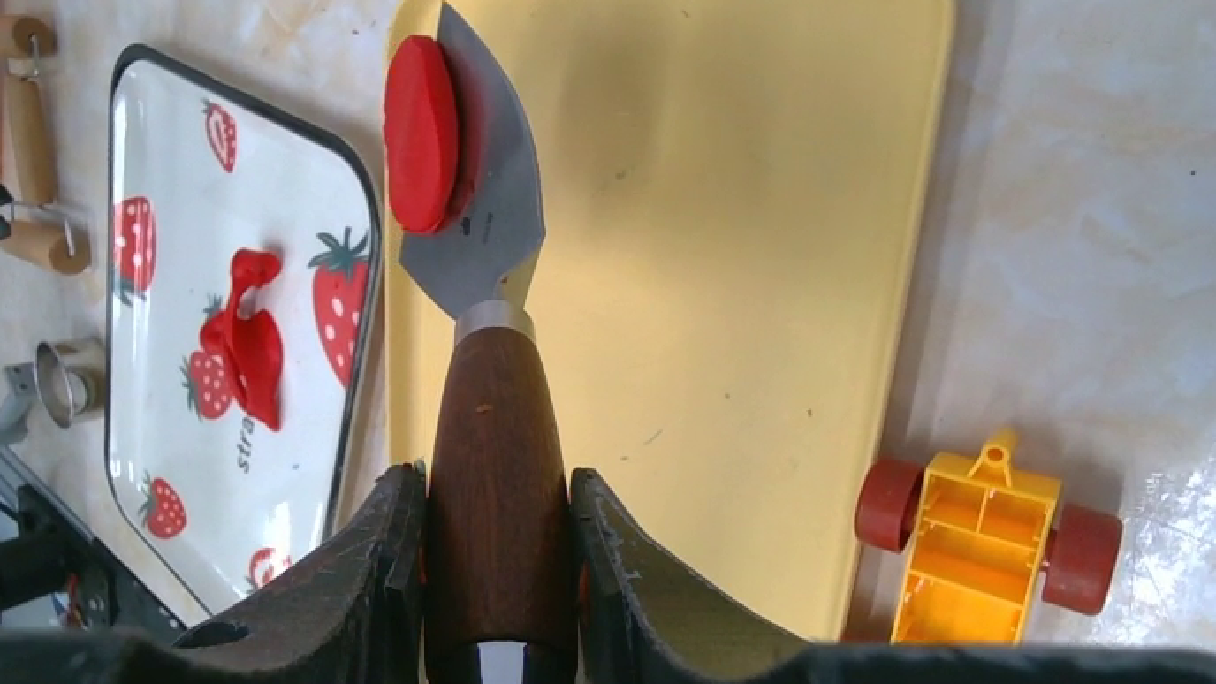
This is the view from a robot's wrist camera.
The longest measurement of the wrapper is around 5.6cm.
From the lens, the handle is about 13.8cm away.
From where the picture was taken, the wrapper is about 22.4cm away.
